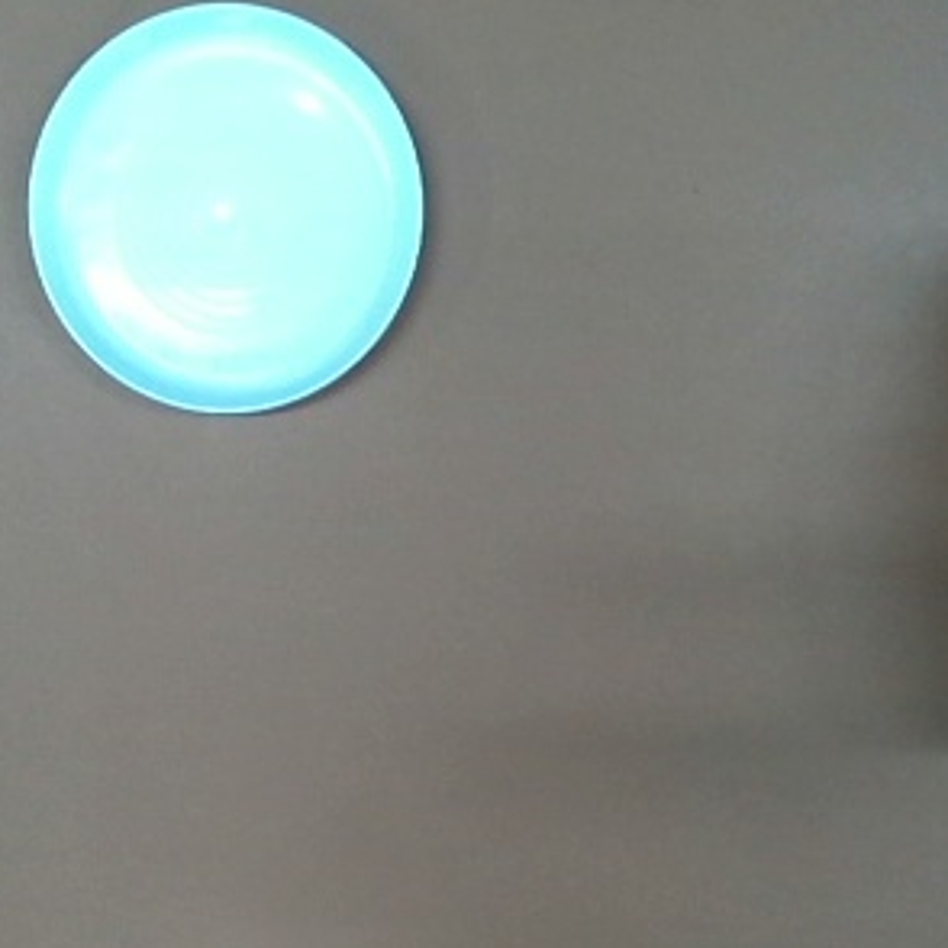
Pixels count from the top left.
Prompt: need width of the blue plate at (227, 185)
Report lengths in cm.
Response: 18.4 cm or so.

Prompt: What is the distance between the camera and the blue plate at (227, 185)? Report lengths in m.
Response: It's about 0.593 m away.

